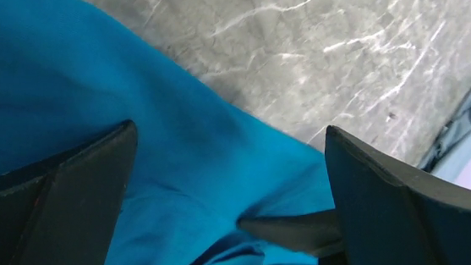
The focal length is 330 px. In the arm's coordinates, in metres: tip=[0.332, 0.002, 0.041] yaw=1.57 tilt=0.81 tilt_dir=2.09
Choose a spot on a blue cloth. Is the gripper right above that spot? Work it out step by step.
Blue cloth: at (61, 73)
Spot straight below the gripper: (191, 105)
Error right in the picture ≈ -0.054 m
Error up in the picture ≈ 0.036 m
Picture right, in the arm's axes = (cos(yaw), sin(yaw)) = (cos(1.57), sin(1.57)) = (0.001, 1.000)
Picture up, in the arm's axes = (-sin(yaw), cos(yaw)) = (-1.000, 0.001)
Move = error right × picture right + error up × picture up = -0.054 × (0.001, 1.000) + 0.036 × (-1.000, 0.001) = (-0.036, -0.054) m
New position = tip + move = (0.332, 0.002) + (-0.036, -0.054) = (0.296, -0.052) m
Length of the move = √((-0.036)² + (-0.054)²) = 0.065 m
Lined up (within 0.02 m)? 0.065 ≥ 0.02, so no
